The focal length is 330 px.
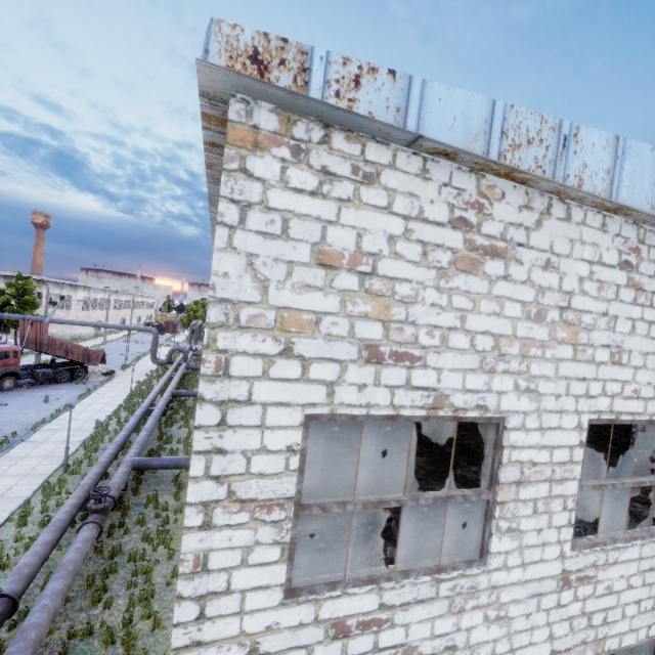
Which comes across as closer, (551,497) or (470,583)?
(470,583)

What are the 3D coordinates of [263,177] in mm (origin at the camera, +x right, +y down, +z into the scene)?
(-641, -1502, 3281)

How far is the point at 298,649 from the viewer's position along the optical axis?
3.71 metres

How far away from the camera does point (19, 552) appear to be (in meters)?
10.8

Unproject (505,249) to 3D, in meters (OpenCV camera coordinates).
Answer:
(2.33, -1.03, 4.30)

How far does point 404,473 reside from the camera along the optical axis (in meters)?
9.67

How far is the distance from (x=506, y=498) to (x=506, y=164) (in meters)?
4.40

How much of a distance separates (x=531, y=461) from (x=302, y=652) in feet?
12.5

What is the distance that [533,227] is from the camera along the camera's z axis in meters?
4.44

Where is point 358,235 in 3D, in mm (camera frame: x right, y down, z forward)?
(347, -1019, 3643)

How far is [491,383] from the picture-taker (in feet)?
14.3

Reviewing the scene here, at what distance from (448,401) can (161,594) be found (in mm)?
11440

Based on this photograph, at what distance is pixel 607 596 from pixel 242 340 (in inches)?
287

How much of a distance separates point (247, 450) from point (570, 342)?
473 centimetres

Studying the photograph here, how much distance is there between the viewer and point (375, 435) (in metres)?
12.7

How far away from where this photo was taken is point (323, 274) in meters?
3.54

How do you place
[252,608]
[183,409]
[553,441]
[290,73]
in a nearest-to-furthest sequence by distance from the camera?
[290,73] < [252,608] < [553,441] < [183,409]

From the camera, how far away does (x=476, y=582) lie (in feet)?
14.7

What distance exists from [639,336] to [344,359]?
5096 mm

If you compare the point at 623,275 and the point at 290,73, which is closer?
the point at 290,73

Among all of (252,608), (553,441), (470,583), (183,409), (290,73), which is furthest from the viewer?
(183,409)

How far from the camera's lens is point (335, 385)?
366 centimetres

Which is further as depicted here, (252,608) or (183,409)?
(183,409)
